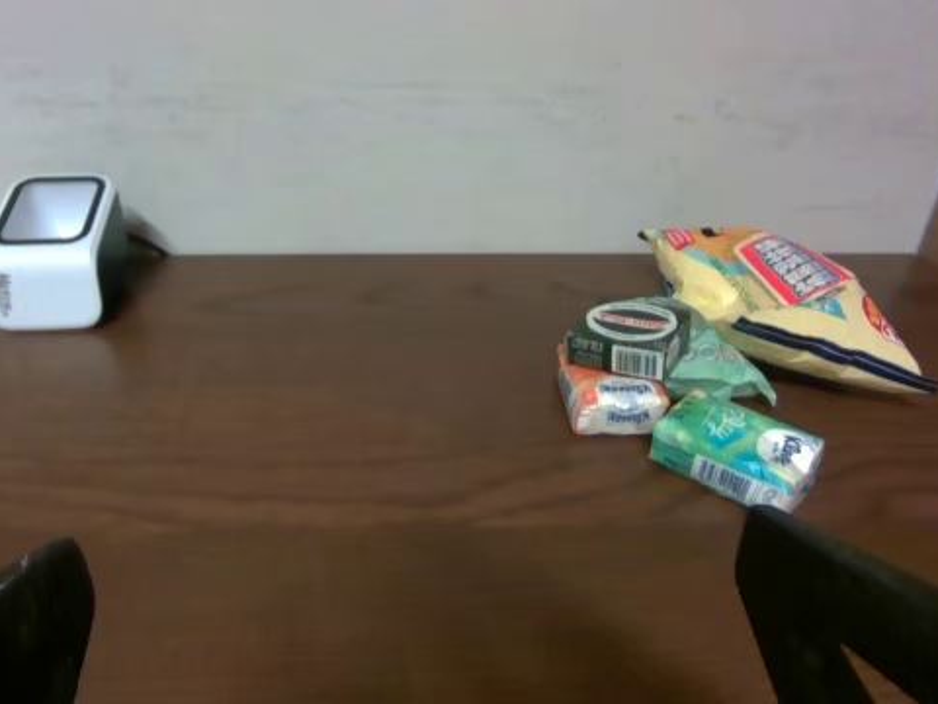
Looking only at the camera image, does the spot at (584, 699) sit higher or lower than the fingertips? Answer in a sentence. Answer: In the camera image, the spot at (584, 699) appears lower than the fingertips.
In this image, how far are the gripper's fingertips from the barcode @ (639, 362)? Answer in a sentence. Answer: The separation between the fingertips and the barcode @ (639, 362) measures 327 mm.
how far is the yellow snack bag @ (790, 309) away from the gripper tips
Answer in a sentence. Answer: The distance separating the yellow snack bag @ (790, 309) from the fingertips is 393 mm.
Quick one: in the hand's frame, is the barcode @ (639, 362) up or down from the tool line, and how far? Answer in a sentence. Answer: In the gripper's own frame, the vertical correction needed to align with the barcode @ (639, 362) is 96 mm down.
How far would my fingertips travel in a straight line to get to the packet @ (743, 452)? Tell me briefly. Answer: Distance from the fingertips to the packet @ (743, 452): 295 mm.
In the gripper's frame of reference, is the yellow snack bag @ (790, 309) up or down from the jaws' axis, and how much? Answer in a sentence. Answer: The TCP, moving up or down in the gripper's own frame to center on the yellow snack bag @ (790, 309), needs to go 70 mm down.
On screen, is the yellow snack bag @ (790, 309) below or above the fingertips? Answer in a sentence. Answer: The yellow snack bag @ (790, 309) appears above the fingertips in the picture.
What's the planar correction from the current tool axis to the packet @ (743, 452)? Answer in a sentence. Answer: To line the gripper up with the packet @ (743, 452) in its own frame, it should move 179 mm right and 114 mm down.
